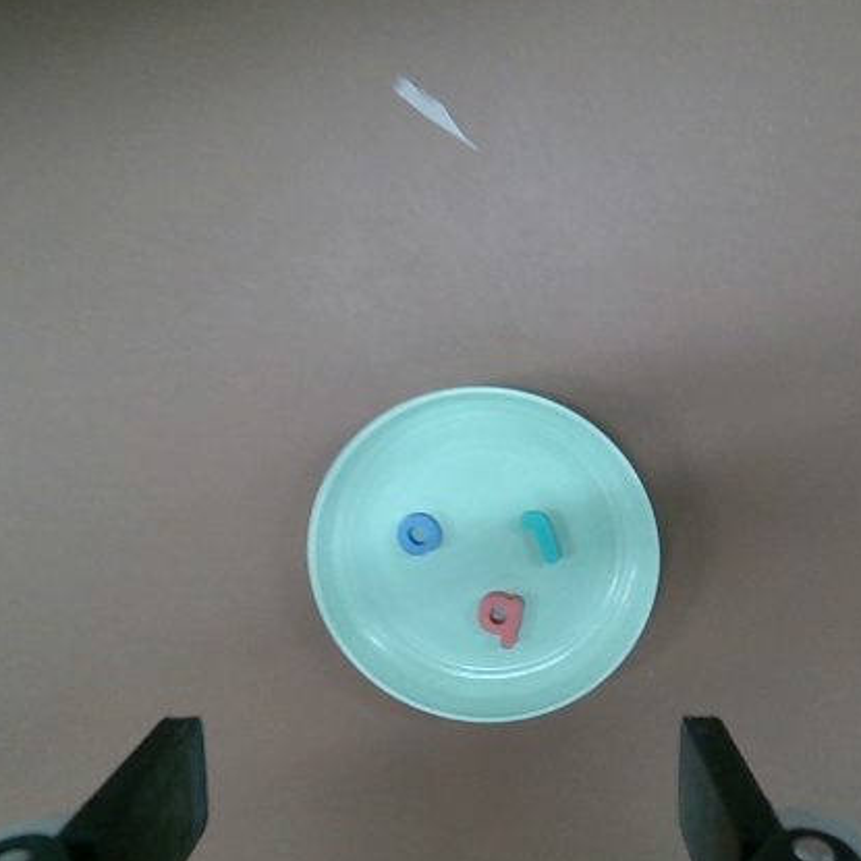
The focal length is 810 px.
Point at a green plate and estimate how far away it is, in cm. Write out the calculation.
Position in the image: (538, 505)
Endpoints: (310, 554), (658, 554)
Size in the image = 658 − 310 = 348 px
True size ≈ 19.7 cm
Depth = focal length × true size ÷ size in the image = 810 × 19.7 ÷ 348 = 45.9 cm
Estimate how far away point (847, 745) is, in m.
0.49
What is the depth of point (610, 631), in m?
0.46
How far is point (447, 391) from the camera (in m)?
0.43
